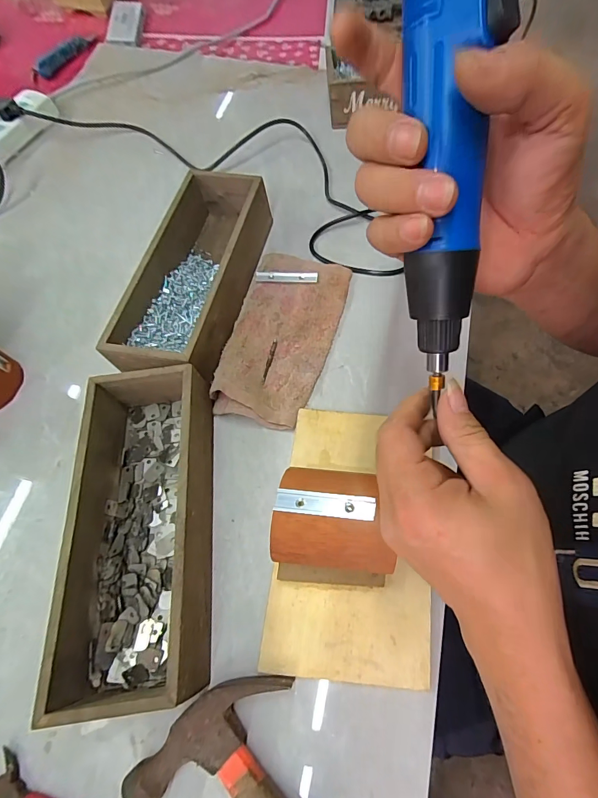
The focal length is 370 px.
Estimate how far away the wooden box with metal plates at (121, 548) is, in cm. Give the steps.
Edges: (137, 371), (120, 716)
Actual size ≈ 31.5 cm
Size in pixels = √((137 − 120)² + (716 − 371)²) = 345 px
Depth = focal length × actual size / size in pixels = 370 × 31.5 / 345 = 33.8 cm
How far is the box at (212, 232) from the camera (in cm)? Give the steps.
Edges: (232, 172), (152, 368)
Actual size ≈ 25.5 cm
Size in pixels = √((232 − 152)² + (368 − 172)²) = 212 px
Depth = focal length × actual size / size in pixels = 370 × 25.5 / 212 = 44.5 cm
